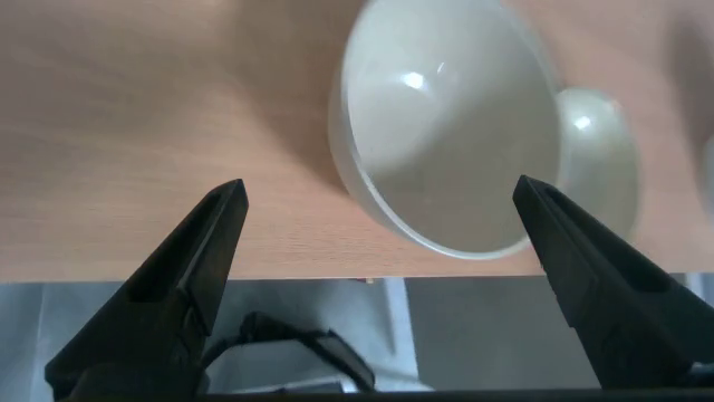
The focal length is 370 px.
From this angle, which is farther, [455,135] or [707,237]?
[707,237]

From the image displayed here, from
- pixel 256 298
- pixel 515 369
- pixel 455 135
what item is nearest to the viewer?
pixel 455 135

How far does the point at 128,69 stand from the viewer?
0.166 m

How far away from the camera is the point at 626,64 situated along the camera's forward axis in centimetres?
41.5

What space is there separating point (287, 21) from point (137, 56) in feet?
0.272

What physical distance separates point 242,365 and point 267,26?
701 mm

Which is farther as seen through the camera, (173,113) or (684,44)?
(684,44)

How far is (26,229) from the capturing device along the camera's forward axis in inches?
5.53

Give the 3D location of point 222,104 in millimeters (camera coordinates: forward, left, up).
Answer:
(184, 68, 51)

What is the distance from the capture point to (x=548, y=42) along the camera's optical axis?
0.337 metres

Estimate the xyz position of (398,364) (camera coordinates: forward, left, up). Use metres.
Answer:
(1.165, -0.138, -0.514)

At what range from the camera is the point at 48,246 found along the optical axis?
143 mm

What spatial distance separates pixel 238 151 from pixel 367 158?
2.94 inches

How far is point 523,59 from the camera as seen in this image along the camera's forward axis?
21.0 cm

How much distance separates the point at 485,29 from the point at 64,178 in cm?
21.9

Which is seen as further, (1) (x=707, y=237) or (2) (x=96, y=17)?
(1) (x=707, y=237)

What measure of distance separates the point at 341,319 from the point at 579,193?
84.3cm

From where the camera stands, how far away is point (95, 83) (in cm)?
15.9

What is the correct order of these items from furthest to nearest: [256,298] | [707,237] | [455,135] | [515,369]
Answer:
1. [256,298]
2. [515,369]
3. [707,237]
4. [455,135]

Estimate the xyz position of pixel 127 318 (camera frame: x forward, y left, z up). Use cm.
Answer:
(7.1, 4.5, -2.3)

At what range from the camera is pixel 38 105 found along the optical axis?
0.148 meters

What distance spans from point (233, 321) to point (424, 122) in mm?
825

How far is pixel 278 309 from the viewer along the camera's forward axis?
0.960 m
